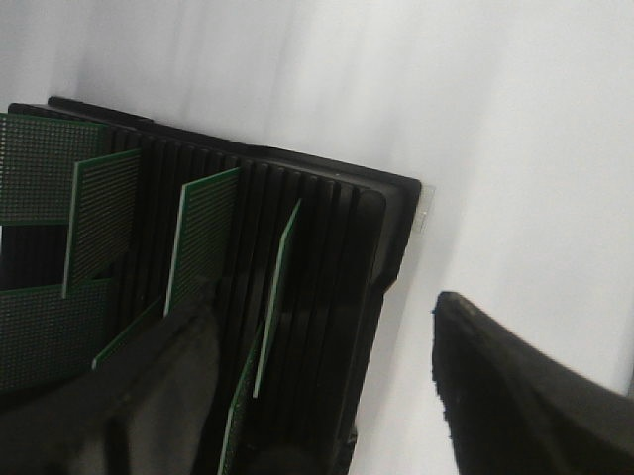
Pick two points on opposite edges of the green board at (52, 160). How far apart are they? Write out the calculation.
Real size ≈ 5.8 cm
Endpoints: (52, 119), (52, 223)
Apparent size = 223 − 119 = 104 px
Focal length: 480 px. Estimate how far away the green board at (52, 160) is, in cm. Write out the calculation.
Depth = focal length × real size ÷ apparent size = 480 × 5.8 ÷ 104 = 26.8 cm
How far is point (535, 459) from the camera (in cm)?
7.3
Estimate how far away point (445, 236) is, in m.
0.24
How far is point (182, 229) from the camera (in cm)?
18.4
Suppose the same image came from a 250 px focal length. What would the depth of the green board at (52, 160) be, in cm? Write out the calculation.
Depth = focal length × real size ÷ apparent size = 250 × 5.8 ÷ 104 = 13.9 cm
